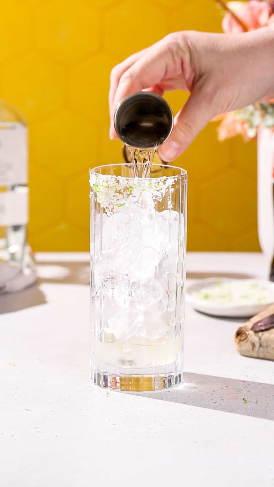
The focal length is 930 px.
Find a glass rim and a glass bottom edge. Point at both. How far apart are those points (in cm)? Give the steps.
Glass rim: pixel (129, 177), depth ≈ 63.9 cm
Glass bottom edge: pixel (134, 379), depth ≈ 65.1 cm
Offset across the image ≈ 14.0 cm
Depth offset = 65.1 - 63.9 = 1.2 cm
Distance = √(offset across the image² + depth offset²) = √(14.0² + 1.2²) = 14.1 cm
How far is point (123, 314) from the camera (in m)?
0.641
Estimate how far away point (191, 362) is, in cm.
71.6
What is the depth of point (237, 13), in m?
0.879
